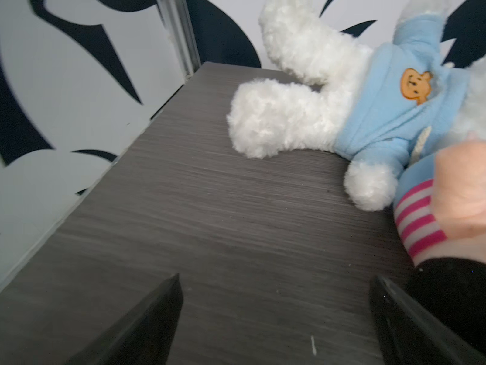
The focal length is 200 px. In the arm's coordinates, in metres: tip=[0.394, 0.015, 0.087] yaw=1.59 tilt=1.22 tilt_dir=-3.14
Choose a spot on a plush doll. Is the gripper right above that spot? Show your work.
Plush doll: pixel (394, 105)
Going straight down, the gripper lands at: (269, 321)
Error right in the picture ≈ 0.108 m
Error up in the picture ≈ 0.132 m
Picture right, in the arm's axes = (cos(yaw), sin(yaw)) = (cos(1.59), sin(1.59)) = (-0.019, 1.000)
Picture up, in the arm's axes = (-sin(yaw), cos(yaw)) = (-1.000, -0.019)
Move = error right × picture right + error up × picture up = 0.108 × (-0.019, 1.000) + 0.132 × (-1.000, -0.019) = (-0.134, 0.105) m
Goal = tip + move = (0.394, 0.015) + (-0.134, 0.105) = (0.260, 0.120) m
Distance to move = √((-0.134)² + 0.105²) = 0.170 m
Lined up (within 0.02 m)? 0.170 ≥ 0.02, so no
